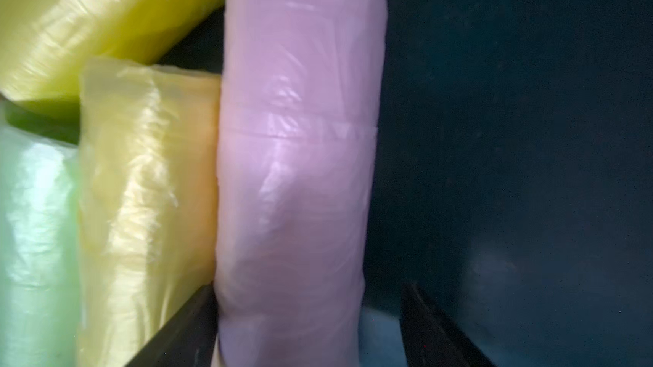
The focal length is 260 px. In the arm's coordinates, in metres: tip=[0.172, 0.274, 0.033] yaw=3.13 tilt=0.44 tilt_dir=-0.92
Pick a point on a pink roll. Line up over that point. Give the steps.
Pink roll: pixel (296, 169)
Going straight down, the gripper lands at: (305, 301)
Offset right in the picture ≈ 0.003 m
Offset up in the picture ≈ 0.050 m
Picture right, in the arm's axes = (cos(yaw), sin(yaw)) = (cos(3.13), sin(3.13)) = (-1.000, 0.012)
Picture up, in the arm's axes = (-sin(yaw), cos(yaw)) = (-0.012, -1.000)
Move = offset right · picture right + offset up · picture up = 0.003 · (-1.000, 0.012) + 0.050 · (-0.012, -1.000) = (-0.004, -0.050) m
Goal = tip + move = (0.172, 0.274) + (-0.004, -0.050) = (0.168, 0.224) m
Length of the move = √((-0.004)² + (-0.050)²) = 0.050 m
Lined up before the move (within 0.02 m)? 0.050 ≥ 0.02, so no
